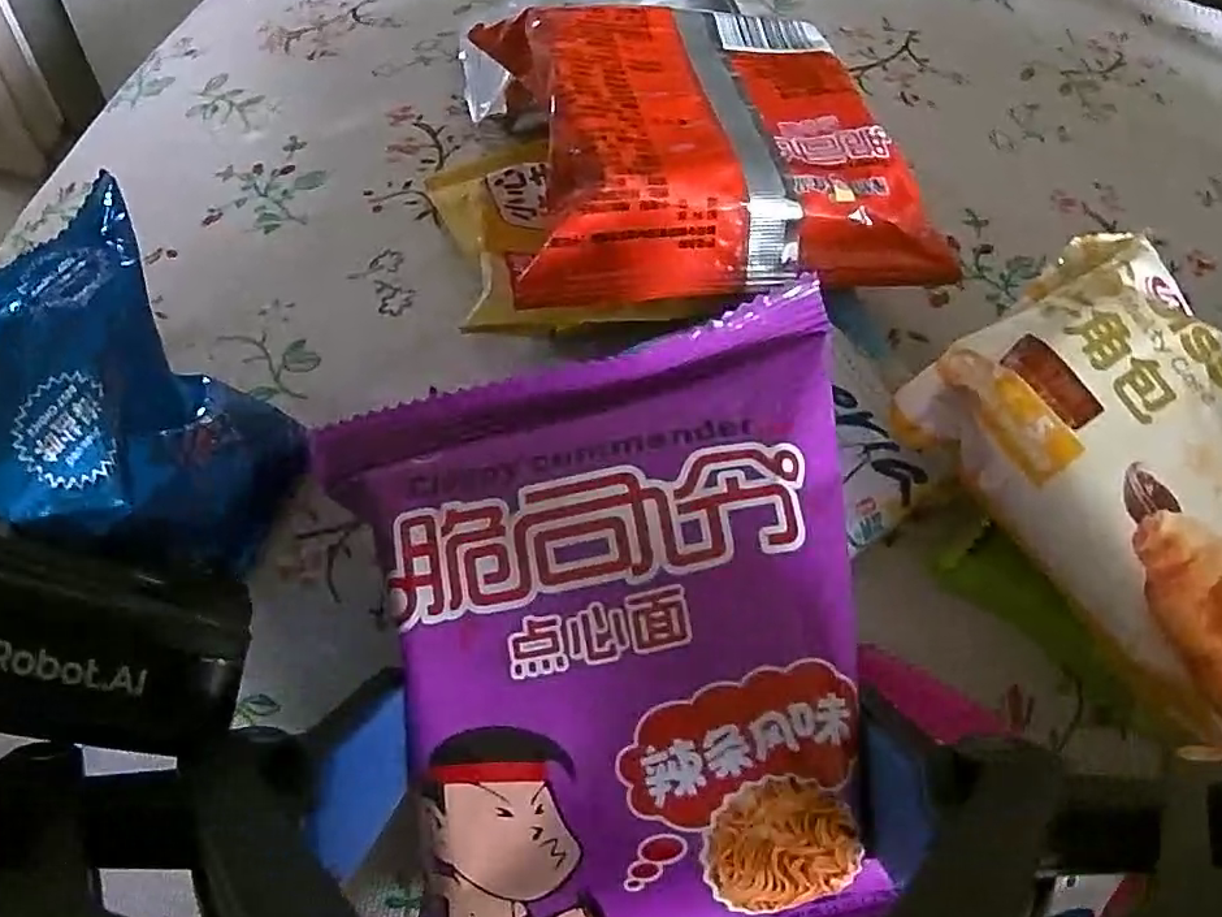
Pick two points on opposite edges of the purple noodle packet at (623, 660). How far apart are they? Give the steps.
True span ≈ 5.9 cm
Opposite edges: (407, 711), (851, 608)
Span in pixels = √((851 − 407)² + (711 − 608)²) = 456 px
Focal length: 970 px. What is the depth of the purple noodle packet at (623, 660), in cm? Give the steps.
Depth = focal length × true span ÷ span in pixels = 970 × 5.9 ÷ 456 = 12.6 cm
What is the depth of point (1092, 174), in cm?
25.7
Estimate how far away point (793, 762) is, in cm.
11.6
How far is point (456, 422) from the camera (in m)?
0.130
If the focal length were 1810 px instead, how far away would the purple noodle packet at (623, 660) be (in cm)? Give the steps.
Depth = focal length × true span ÷ span in pixels = 1810 × 5.9 ÷ 456 = 23.4 cm
